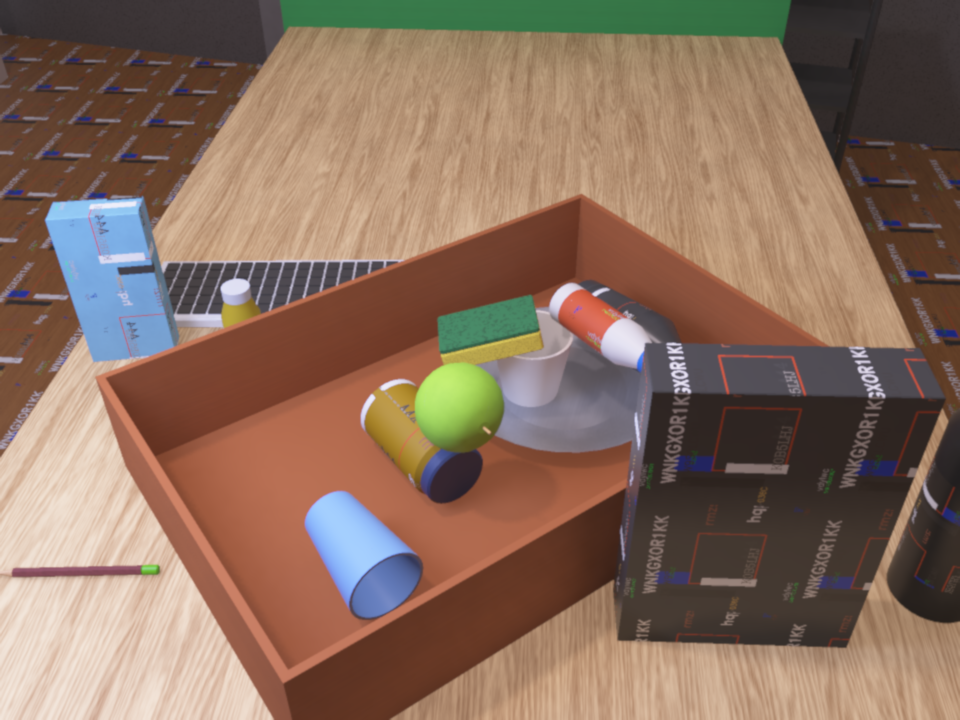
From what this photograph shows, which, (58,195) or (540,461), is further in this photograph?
(58,195)

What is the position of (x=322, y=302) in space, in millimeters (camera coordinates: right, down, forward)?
(-167, -61, 1007)

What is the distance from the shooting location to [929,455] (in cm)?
98.0

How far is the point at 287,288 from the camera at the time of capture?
1194mm

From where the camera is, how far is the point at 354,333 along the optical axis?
3.467 feet

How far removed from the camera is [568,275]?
1.223 metres

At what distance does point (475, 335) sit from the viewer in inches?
37.77

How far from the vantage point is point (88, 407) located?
104.7 centimetres

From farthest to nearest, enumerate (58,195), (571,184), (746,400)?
(58,195) > (571,184) > (746,400)

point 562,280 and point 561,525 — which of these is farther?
point 562,280

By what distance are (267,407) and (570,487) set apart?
344 mm

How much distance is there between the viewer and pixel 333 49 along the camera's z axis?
73.44 inches

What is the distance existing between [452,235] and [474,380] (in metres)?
0.515

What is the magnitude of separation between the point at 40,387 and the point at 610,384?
1.521 meters

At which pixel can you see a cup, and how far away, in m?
(537, 373), 0.990 m

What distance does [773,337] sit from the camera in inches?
38.48

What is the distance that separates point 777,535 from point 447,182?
2.861 ft

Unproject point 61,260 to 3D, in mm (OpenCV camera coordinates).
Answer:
(-449, -107, 1020)

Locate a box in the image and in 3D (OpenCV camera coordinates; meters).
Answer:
(114, 276), at (-0.400, -0.091, 1.041)
